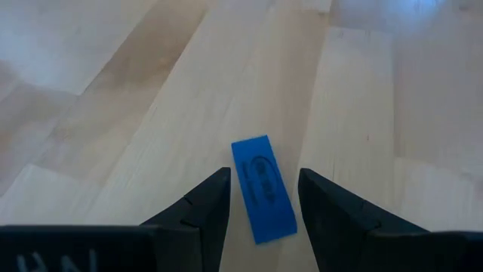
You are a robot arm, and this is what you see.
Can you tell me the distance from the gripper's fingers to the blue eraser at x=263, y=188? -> 0.011 metres away.
